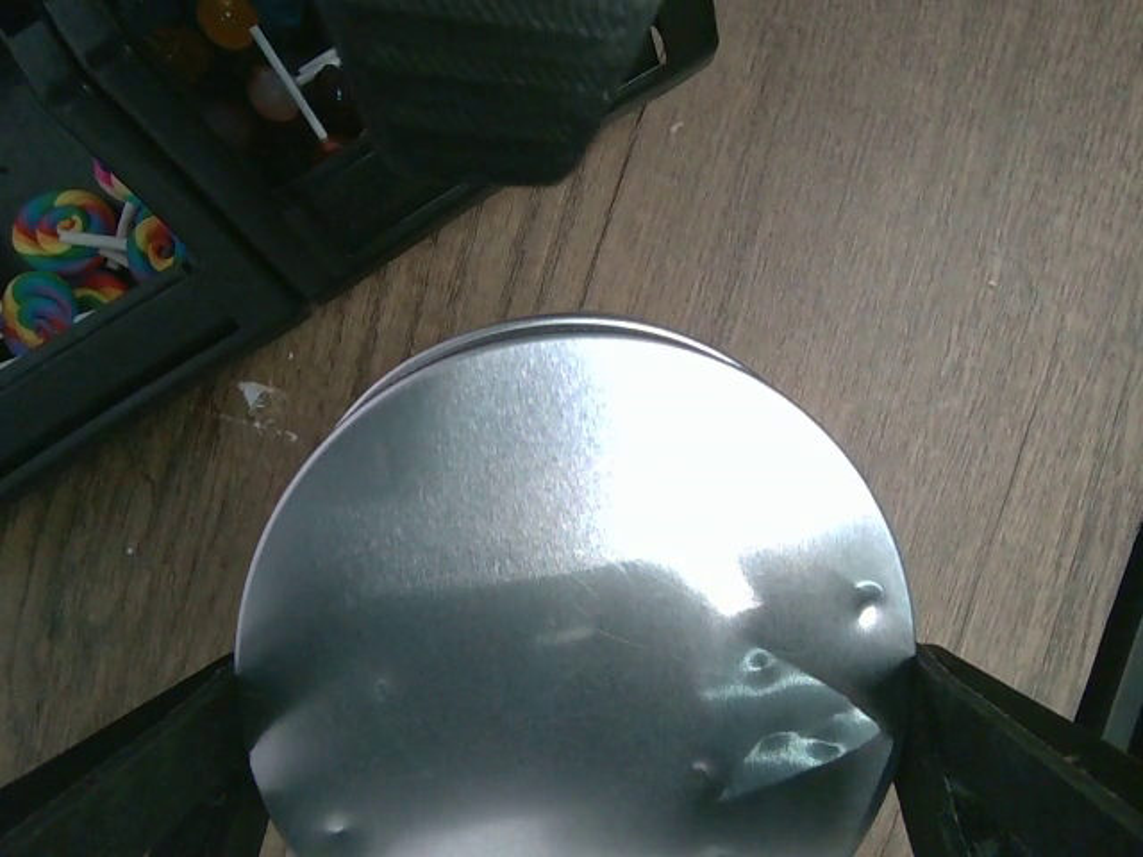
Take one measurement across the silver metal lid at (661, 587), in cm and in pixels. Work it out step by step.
True size: about 7.8 cm
Edge pixels: (247, 587), (904, 587)
Apparent size = 904 - 247 = 657 px
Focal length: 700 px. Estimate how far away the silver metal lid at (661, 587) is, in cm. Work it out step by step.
Depth = focal length * true size / apparent size = 700 * 7.8 / 657 = 8.3 cm
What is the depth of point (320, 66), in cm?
18.6
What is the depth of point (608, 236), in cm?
20.3
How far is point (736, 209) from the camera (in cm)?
20.2
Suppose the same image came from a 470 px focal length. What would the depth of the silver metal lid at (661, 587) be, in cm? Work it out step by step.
Depth = focal length * true size / apparent size = 470 * 7.8 / 657 = 5.6 cm
